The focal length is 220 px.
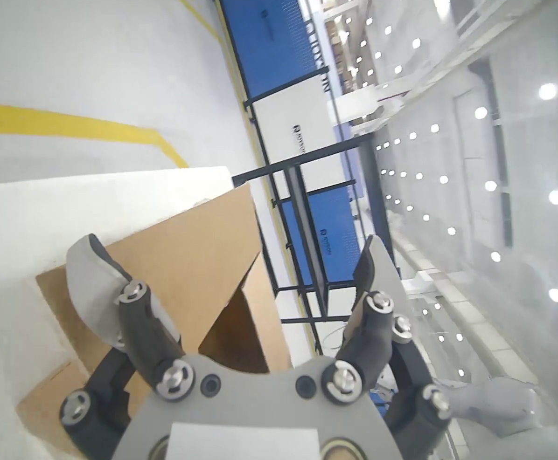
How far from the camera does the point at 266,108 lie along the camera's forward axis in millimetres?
2875

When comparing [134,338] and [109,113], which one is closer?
[134,338]

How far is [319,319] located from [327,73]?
2.767 meters

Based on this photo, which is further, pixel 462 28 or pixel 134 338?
pixel 462 28

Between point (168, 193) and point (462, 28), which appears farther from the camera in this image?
point (462, 28)

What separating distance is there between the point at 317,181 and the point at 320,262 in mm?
1898

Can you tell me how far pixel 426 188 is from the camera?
185.73 inches

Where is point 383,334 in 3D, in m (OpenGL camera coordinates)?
(0.034, -0.034, -0.075)

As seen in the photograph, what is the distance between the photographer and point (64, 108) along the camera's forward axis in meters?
0.781

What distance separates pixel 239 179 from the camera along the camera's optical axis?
1002 millimetres

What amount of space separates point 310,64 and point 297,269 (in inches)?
103.76

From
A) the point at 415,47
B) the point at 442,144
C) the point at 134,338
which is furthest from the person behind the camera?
the point at 442,144

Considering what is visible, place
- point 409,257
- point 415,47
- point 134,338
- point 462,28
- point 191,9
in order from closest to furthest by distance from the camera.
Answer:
point 134,338 → point 191,9 → point 462,28 → point 415,47 → point 409,257

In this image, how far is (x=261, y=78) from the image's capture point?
2804 mm

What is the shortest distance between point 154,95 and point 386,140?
204.84 inches

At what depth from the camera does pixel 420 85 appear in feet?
12.479

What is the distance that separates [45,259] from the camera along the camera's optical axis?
0.212 metres

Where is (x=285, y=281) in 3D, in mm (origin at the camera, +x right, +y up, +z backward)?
(89, -698, -3069)

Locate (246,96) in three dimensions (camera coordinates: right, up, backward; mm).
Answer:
(-434, 1777, -2896)

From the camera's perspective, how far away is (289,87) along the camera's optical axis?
2.747 metres

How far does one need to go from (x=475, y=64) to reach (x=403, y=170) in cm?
215.9

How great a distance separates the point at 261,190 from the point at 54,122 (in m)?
2.245

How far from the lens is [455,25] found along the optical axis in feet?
10.453
